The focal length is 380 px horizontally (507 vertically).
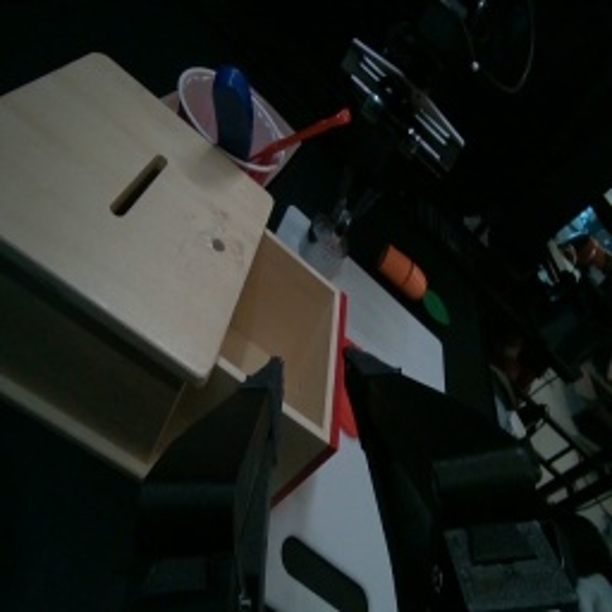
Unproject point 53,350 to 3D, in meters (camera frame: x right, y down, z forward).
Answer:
(-0.132, 0.015, 0.192)

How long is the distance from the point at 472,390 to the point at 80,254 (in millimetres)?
496

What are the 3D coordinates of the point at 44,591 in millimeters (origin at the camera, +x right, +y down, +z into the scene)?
(-139, 111, 195)

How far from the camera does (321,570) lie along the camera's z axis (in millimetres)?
281

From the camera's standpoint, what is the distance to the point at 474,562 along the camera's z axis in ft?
0.230

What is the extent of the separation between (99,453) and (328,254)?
0.256 m

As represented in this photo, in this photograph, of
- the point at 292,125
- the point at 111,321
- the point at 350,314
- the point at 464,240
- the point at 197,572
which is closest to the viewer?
the point at 197,572

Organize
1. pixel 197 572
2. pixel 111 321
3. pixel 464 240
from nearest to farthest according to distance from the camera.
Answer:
pixel 197 572, pixel 111 321, pixel 464 240

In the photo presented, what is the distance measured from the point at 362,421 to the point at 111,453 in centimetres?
18.0

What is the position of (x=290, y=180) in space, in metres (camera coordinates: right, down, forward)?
(-0.025, -0.137, 0.524)

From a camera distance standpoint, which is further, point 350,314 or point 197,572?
point 350,314

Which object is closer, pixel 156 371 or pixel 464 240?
pixel 156 371

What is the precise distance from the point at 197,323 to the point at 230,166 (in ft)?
0.358

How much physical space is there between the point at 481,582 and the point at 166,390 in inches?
6.42

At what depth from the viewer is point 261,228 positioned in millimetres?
243

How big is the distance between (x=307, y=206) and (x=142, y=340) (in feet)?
1.234

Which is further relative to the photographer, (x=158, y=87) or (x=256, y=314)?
(x=158, y=87)

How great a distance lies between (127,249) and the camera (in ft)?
0.590

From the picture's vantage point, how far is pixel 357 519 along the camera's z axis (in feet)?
1.045

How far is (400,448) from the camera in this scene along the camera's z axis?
0.315 feet

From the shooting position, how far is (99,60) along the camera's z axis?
0.231 metres

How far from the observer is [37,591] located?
0.193m

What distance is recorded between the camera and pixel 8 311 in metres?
0.183
